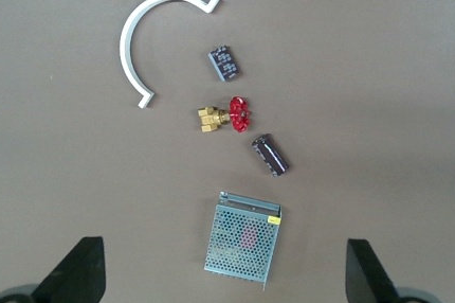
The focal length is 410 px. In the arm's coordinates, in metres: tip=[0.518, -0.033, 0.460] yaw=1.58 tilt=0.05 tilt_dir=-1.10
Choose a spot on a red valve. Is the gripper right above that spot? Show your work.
Red valve: pixel (239, 112)
Spot straight below the gripper: (259, 112)
Offset right in the image ≈ -0.027 m
Offset up in the image ≈ 0.006 m
Image right, in the arm's axes = (cos(yaw), sin(yaw)) = (cos(1.58), sin(1.58)) = (-0.009, 1.000)
Image up, in the arm's axes = (-sin(yaw), cos(yaw)) = (-1.000, -0.009)
Move = offset right × image right + offset up × image up = -0.027 × (-0.009, 1.000) + 0.006 × (-1.000, -0.009) = (-0.006, -0.027) m
New position = tip + move = (0.518, -0.033) + (-0.006, -0.027) = (0.512, -0.060) m
Length of the move = √((-0.006)² + (-0.027)²) = 0.028 m
Lined up (within 0.02 m)? 0.028 ≥ 0.02, so no
